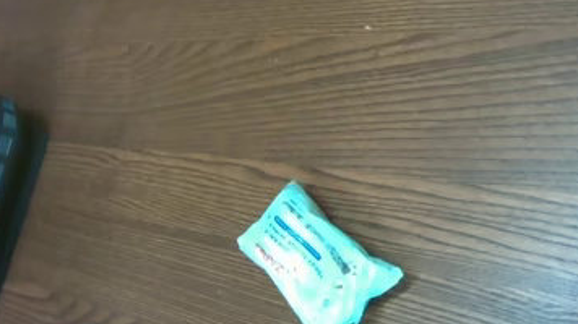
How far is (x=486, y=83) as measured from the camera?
14.82 inches

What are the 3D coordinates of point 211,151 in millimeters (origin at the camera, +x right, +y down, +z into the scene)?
(-71, -10, 520)

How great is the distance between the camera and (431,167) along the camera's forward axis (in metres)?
0.386

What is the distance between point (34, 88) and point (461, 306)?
2.015 ft

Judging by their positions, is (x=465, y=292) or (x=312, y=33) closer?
(x=465, y=292)

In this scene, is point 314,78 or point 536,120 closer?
point 536,120

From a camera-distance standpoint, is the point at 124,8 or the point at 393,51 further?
the point at 124,8

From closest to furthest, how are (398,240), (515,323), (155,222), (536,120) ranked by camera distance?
(515,323) → (536,120) → (398,240) → (155,222)

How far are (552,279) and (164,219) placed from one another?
36.0cm

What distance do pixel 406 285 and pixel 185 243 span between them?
22.5cm

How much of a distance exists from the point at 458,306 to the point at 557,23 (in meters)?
0.215

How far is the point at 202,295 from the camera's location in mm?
483

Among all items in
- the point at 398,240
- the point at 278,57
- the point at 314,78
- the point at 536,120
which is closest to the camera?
the point at 536,120

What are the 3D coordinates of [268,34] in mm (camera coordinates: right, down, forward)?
(-17, -123, 517)

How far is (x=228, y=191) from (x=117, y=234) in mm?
146

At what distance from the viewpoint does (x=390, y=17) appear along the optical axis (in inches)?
17.34

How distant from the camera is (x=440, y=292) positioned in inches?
14.13

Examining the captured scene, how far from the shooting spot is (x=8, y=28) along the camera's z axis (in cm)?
81.2

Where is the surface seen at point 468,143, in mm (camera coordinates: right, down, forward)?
(133, -14, 374)

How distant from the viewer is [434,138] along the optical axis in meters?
0.390

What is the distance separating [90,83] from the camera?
0.662m

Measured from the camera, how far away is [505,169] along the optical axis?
353mm

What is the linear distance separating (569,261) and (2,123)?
23.29 inches
